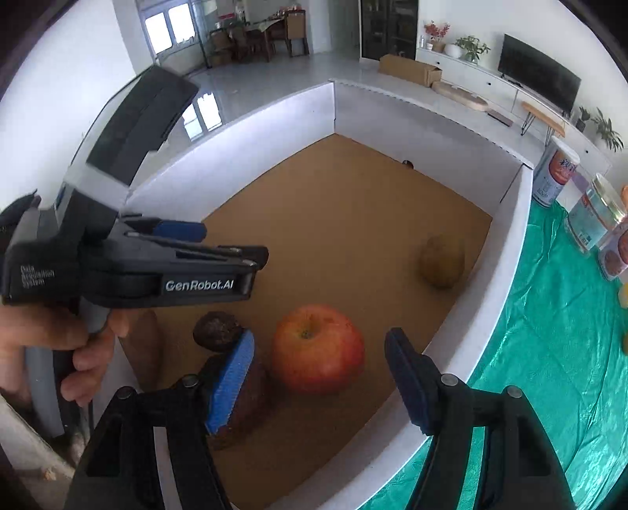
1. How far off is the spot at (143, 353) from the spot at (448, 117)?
approx. 417 millimetres
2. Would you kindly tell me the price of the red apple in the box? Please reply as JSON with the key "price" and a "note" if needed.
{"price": null, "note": "The price can't be told from the photo."}
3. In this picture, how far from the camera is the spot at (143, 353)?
approx. 176 millimetres
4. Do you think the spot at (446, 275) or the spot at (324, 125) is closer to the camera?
the spot at (446, 275)
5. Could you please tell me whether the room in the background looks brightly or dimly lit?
Brightly lit
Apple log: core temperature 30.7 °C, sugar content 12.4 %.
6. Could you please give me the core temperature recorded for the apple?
The apple's recorded core temperature is 30.7 °C.
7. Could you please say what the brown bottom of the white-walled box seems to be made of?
It seems to be made of cardboard.
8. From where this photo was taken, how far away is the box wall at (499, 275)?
approx. 121 millimetres
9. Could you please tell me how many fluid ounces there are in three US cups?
There are 24 US fluid ounces in three US cups.
